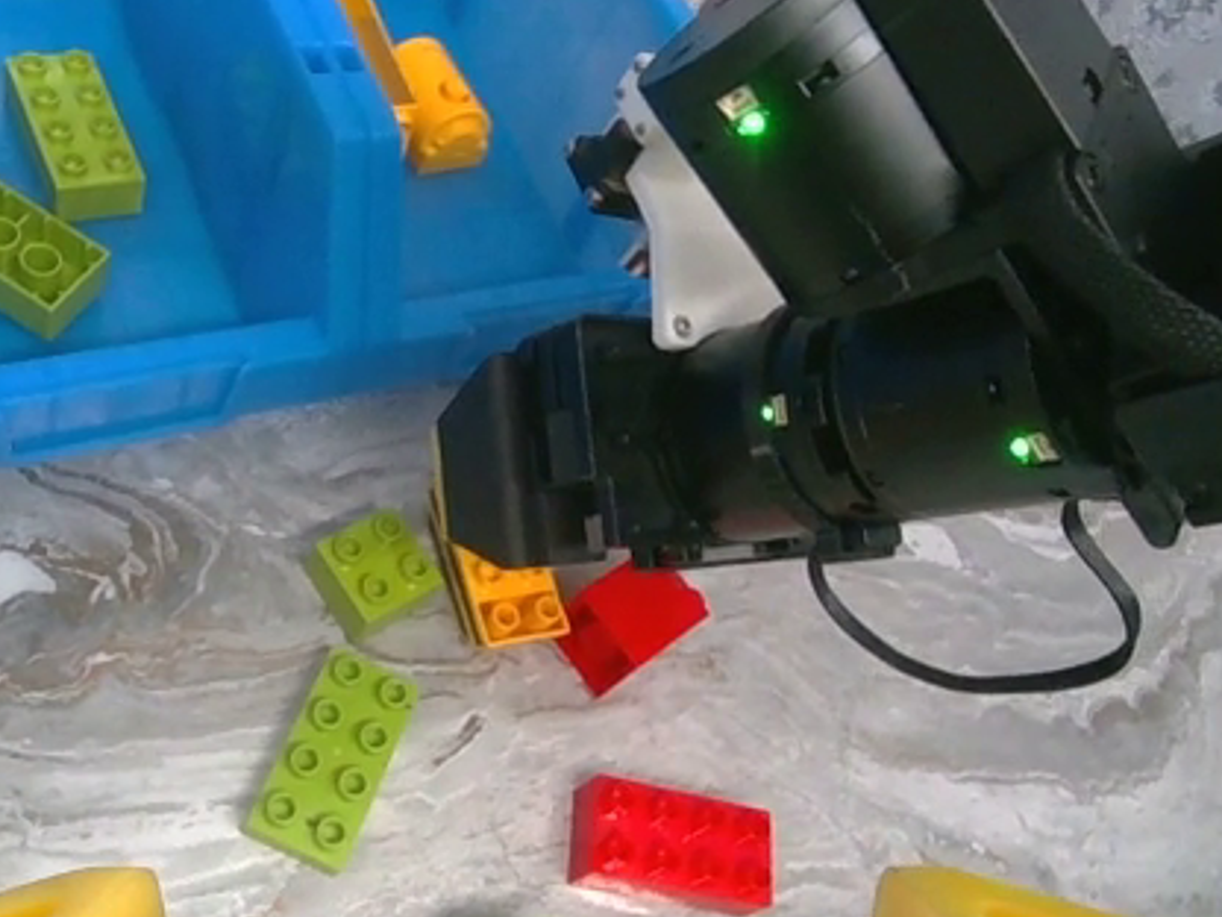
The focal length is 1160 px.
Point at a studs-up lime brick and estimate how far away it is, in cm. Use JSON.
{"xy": [60, 98], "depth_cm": 41.6}
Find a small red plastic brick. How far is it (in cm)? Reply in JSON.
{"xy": [668, 842], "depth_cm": 36.3}
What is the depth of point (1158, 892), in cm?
44.7
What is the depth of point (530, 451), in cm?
31.6
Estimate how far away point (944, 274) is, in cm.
21.4
